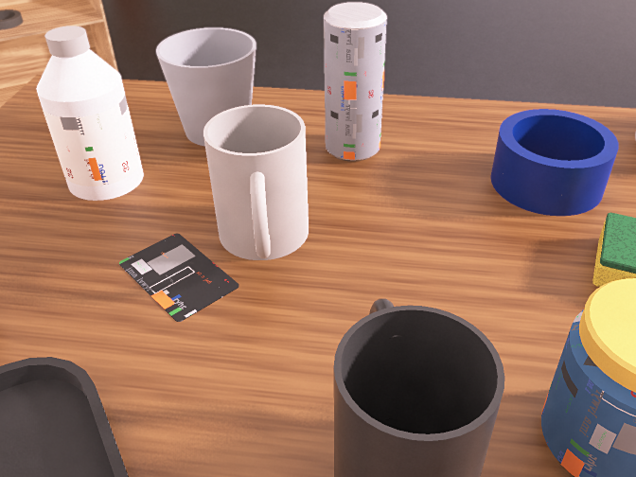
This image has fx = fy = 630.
**Question:** Find the depth of the can at x=354, y=79. Report lengths in centimeters.
**Answer:** 54.2 cm

**Question:** Let me know the depth of the spot at pixel x=326, y=142. Report lengths in centimeters.
**Answer:** 60.1 cm

**Question:** distance from camera to the spot at pixel x=492, y=169 (centimeters)?
**Answer:** 56.6 cm

**Question:** Which object, the spot at pixel x=158, y=55 or the spot at pixel x=181, y=22, has more distance to the camera?
**Answer:** the spot at pixel x=181, y=22

**Question:** I'm trying to figure out if the spot at pixel x=556, y=337 or the spot at pixel x=420, y=325 is closer to the camera. Which?
**Answer:** the spot at pixel x=420, y=325

**Question:** How far back from the lens is the spot at pixel x=368, y=48 (centimeters)?
**Answer:** 52.6 cm

**Question:** Can you estimate how far the spot at pixel x=158, y=55 is from the can at x=354, y=79 (centimeters)?
**Answer:** 18.2 cm

